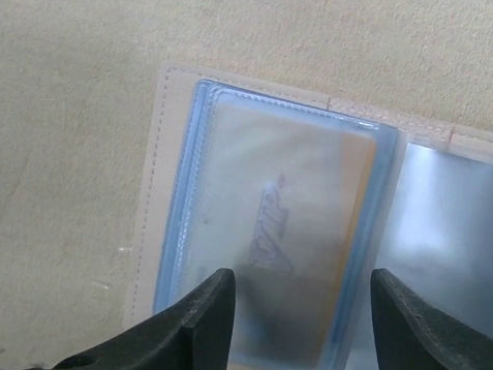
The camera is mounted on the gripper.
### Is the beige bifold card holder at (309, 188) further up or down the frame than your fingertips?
up

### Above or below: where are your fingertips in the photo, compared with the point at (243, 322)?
above

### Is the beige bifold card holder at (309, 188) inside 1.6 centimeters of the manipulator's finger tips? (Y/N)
N

